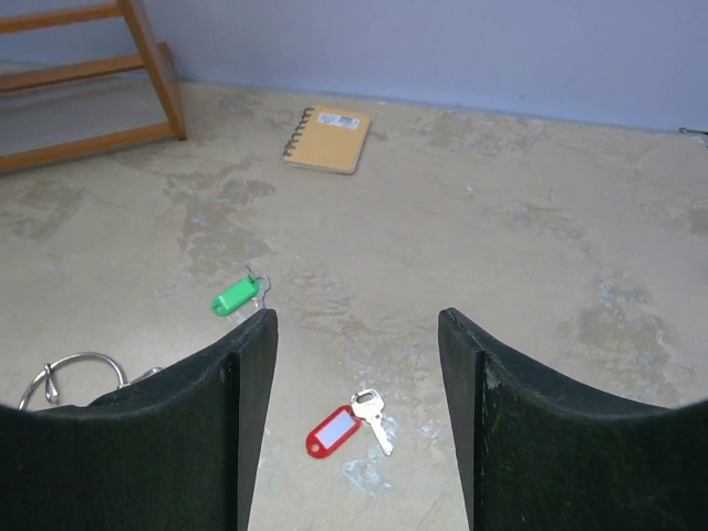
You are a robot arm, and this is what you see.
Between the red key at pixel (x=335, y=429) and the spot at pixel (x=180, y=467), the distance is 11.2 in.
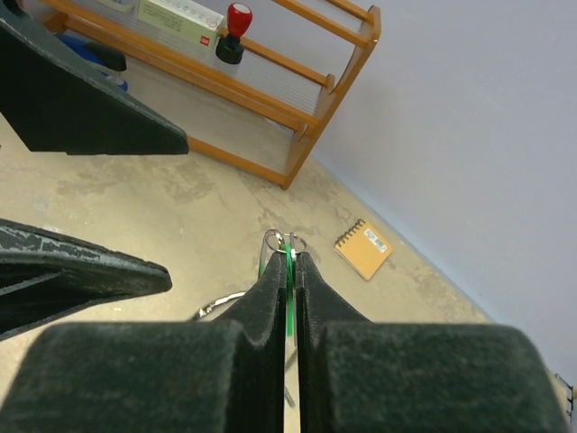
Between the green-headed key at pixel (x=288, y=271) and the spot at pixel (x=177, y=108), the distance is 24.5 in.
